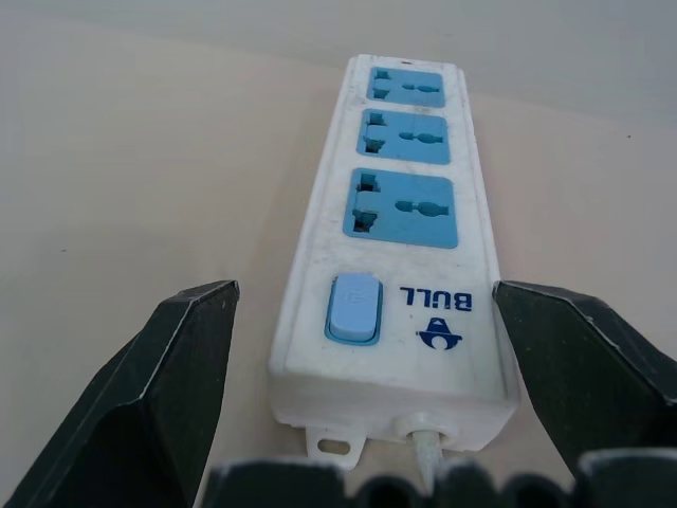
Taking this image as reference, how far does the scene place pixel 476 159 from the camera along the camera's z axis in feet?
0.481

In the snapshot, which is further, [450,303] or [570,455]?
[450,303]

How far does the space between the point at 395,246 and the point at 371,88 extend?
0.286ft

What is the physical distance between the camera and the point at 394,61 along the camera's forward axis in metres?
0.188

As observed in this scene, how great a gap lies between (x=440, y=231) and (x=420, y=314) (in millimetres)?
30

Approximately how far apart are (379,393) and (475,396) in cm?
2.0

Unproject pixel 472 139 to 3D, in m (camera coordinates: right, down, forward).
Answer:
(0.052, -0.043, 0.155)

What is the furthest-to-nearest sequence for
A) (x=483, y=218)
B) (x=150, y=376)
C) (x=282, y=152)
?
(x=282, y=152)
(x=483, y=218)
(x=150, y=376)

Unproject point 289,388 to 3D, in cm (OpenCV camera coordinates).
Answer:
(-1.0, 3.0, 9.2)

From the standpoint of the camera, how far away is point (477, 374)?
9.1cm

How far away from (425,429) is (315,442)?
32 millimetres

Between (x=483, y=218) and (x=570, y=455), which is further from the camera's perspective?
(x=483, y=218)

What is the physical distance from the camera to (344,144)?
146 mm

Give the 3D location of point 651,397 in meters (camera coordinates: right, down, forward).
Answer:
(0.045, 0.020, 0.058)

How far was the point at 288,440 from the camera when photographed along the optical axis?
119 mm

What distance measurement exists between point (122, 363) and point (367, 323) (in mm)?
51

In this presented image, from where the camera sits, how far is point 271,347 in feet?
0.311

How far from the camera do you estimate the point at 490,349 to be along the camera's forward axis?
95 millimetres

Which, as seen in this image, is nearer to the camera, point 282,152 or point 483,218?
point 483,218

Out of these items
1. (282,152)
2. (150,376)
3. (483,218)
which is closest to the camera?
(150,376)

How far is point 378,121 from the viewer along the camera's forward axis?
16.0cm

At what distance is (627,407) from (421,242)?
6.4cm

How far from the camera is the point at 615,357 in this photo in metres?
0.063
